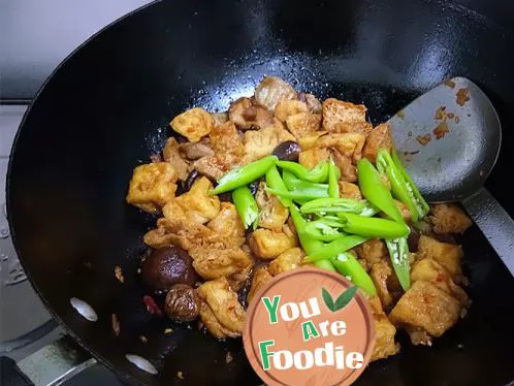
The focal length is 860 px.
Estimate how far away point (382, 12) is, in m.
0.621
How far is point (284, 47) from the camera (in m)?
0.643
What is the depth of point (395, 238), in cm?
56.1
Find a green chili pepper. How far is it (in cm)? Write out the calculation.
Location: (400, 185)
Edge pixels: (379, 150), (421, 217)
Size in the image = √((421 − 379)² + (217 − 150)²) = 79 px
Actual size ≈ 5.4 cm
Depth = focal length × actual size ÷ size in the image = 860 × 5.4 ÷ 79 = 58.8 cm
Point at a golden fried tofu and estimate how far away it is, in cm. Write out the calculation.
Location: (426, 309)
Edge pixels: (393, 308), (459, 310)
Size in the image = √((459 − 393)² + (310 − 308)²) = 66 px
Actual size ≈ 4.0 cm
Depth = focal length × actual size ÷ size in the image = 860 × 4.0 ÷ 66 = 52.1 cm
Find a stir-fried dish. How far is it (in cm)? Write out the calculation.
Location: (294, 214)
Edge pixels: (133, 173), (461, 257)
Size in the image = √((461 − 133)² + (257 − 173)²) = 339 px
Actual size ≈ 22.6 cm
Depth = focal length × actual size ÷ size in the image = 860 × 22.6 ÷ 339 = 57.3 cm
